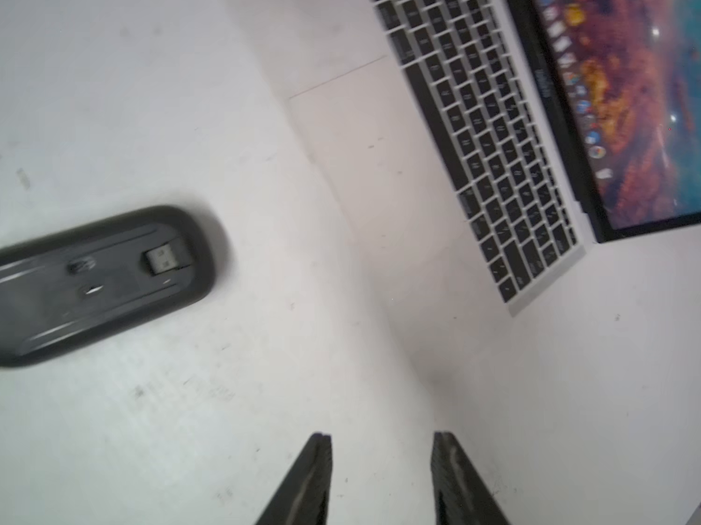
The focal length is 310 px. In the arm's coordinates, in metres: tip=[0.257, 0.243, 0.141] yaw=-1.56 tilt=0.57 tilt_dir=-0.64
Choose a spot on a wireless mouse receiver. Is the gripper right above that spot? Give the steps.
Wireless mouse receiver: at (165, 258)
Spot straight below the gripper: (308, 343)
Offset right in the image ~ -0.080 m
Offset up in the image ~ 0.055 m
Image right, in the arm's axes = (cos(yaw), sin(yaw)) = (cos(-1.56), sin(-1.56)) = (0.011, -1.000)
Image up, in the arm's axes = (-sin(yaw), cos(yaw)) = (1.000, 0.011)
Move = offset right * image right + offset up * image up = -0.080 * (0.011, -1.000) + 0.055 * (1.000, 0.011) = (0.054, 0.081) m
Target = tip + move = (0.257, 0.243) + (0.054, 0.081) = (0.311, 0.324) m
Distance to move = sqrt(0.054**2 + 0.081**2) = 0.097 m
Lined up (within 0.02 m)? 0.097 >= 0.02, so no
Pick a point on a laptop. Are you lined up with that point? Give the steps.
Laptop: at (484, 137)
Spot straight below the gripper: (308, 343)
Offset right in the image ~ 0.142 m
Offset up in the image ~ 0.151 m
Image right, in the arm's axes = (cos(yaw), sin(yaw)) = (cos(-1.56), sin(-1.56)) = (0.011, -1.000)
Image up, in the arm's axes = (-sin(yaw), cos(yaw)) = (1.000, 0.011)
Move = offset right * image right + offset up * image up = 0.142 * (0.011, -1.000) + 0.151 * (1.000, 0.011) = (0.153, -0.140) m
Target = tip + move = (0.257, 0.243) + (0.153, -0.140) = (0.410, 0.103) m
Distance to move = sqrt(0.153**2 + (-0.140)**2) = 0.207 m
Lined up (within 0.02 m)? 0.207 >= 0.02, so no
